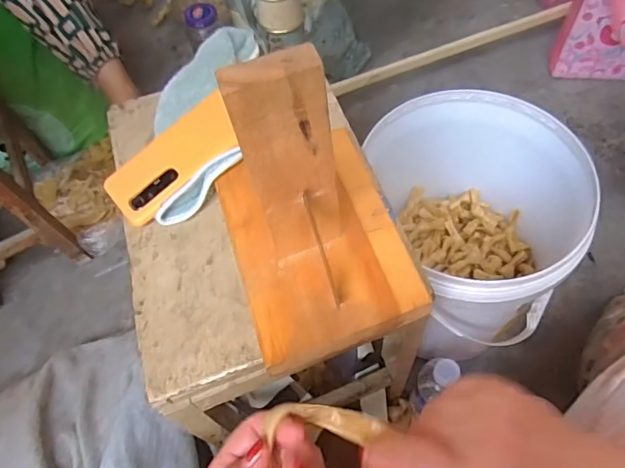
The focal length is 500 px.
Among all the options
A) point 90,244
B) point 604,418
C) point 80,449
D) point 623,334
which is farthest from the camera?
point 90,244

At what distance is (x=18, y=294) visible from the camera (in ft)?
3.380

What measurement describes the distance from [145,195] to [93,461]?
46.6 centimetres

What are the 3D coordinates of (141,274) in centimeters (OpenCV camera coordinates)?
(-15.7, 3.7, 47.1)

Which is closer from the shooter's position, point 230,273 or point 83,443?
point 230,273

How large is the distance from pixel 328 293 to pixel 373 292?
0.121 feet

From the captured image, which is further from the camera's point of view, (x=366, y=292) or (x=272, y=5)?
(x=272, y=5)

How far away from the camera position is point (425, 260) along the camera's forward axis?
0.807 meters

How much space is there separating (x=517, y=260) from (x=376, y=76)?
518mm

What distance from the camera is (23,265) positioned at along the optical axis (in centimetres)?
106.4

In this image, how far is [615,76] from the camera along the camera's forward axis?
3.682 feet

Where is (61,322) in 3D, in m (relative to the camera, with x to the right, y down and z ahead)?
(-0.476, 0.169, 0.985)

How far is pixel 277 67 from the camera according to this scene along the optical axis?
0.895 feet

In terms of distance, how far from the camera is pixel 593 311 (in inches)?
34.59

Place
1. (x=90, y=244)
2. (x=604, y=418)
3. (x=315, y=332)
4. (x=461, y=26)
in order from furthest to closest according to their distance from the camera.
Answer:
(x=461, y=26), (x=90, y=244), (x=604, y=418), (x=315, y=332)

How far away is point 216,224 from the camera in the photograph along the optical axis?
1.608 ft

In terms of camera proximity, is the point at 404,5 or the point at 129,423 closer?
the point at 129,423

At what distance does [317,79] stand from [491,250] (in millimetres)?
612

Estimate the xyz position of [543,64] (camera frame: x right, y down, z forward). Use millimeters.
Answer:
(569, -417, 1185)

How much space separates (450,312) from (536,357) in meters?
0.336

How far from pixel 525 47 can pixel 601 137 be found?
319 mm

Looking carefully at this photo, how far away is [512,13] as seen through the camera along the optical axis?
135.0cm

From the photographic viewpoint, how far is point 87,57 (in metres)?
1.072
